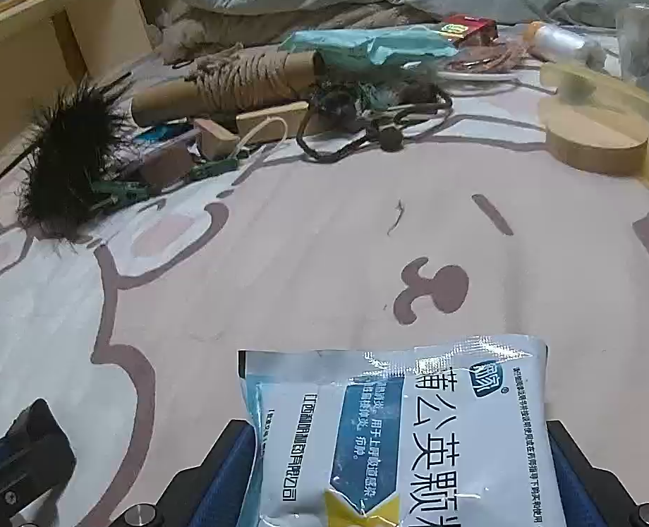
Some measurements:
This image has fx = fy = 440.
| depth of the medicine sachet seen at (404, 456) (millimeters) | 92 |
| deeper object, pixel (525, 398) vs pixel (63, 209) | pixel (63, 209) |
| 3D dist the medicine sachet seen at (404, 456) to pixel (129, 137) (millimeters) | 419 |
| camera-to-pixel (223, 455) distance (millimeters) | 92 |
